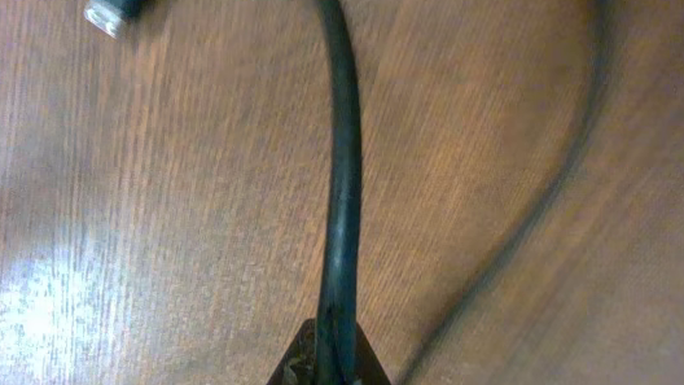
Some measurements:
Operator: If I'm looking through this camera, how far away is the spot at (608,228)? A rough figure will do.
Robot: About 19 cm.
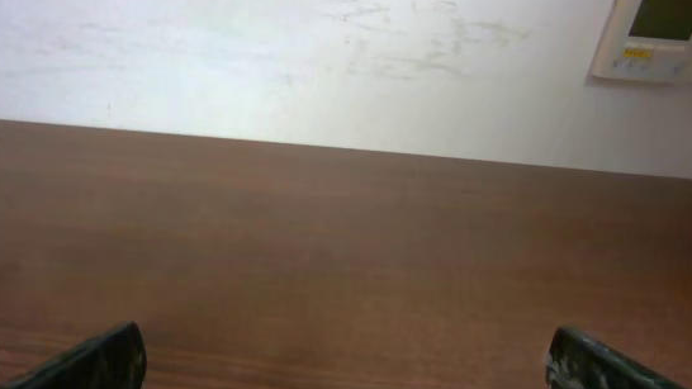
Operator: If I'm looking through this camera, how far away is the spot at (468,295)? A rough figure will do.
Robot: About 37 cm.
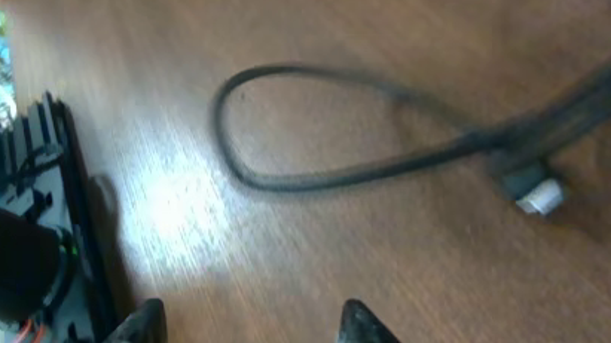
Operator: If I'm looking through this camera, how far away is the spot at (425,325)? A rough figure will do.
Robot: About 22 cm.
